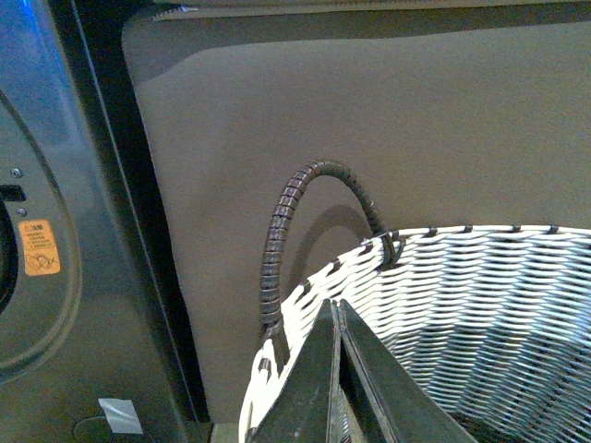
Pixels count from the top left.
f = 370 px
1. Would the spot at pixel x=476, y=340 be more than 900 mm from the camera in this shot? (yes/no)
No.
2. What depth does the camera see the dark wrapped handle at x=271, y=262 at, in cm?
20.1 cm.
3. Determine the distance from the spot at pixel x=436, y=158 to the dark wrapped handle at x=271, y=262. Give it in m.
0.177 m.
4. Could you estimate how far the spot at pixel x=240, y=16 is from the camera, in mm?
257 mm.
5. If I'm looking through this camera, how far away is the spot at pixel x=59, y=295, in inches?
14.4 in.
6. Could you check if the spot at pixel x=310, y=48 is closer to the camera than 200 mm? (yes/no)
No.
